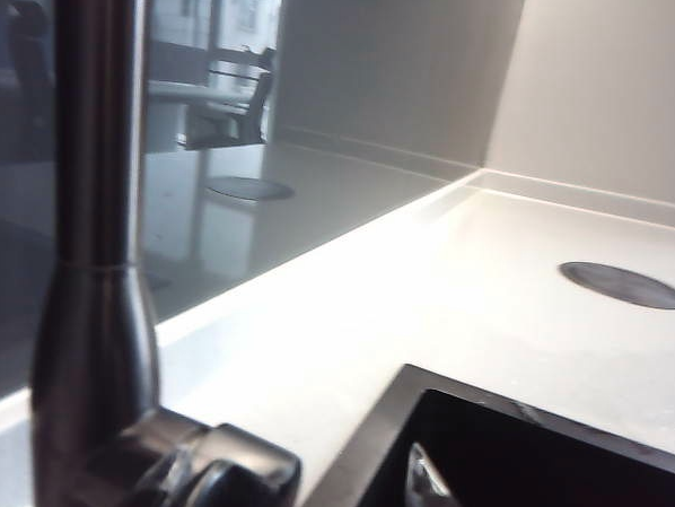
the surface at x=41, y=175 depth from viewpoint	23.5 centimeters
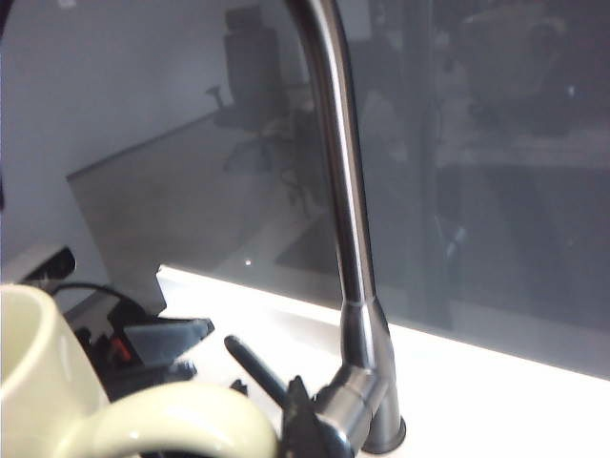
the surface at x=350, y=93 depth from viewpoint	24.7 centimeters
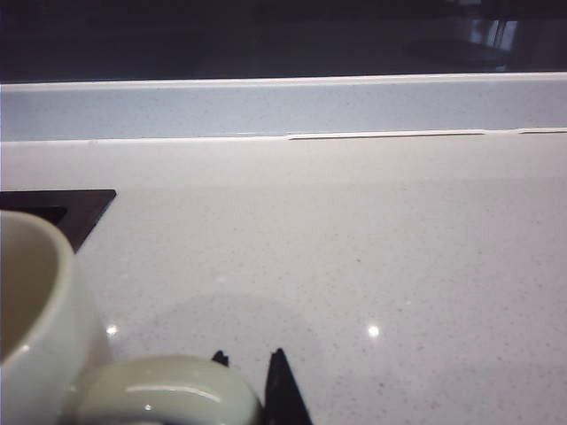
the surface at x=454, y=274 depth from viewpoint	22.6 centimeters
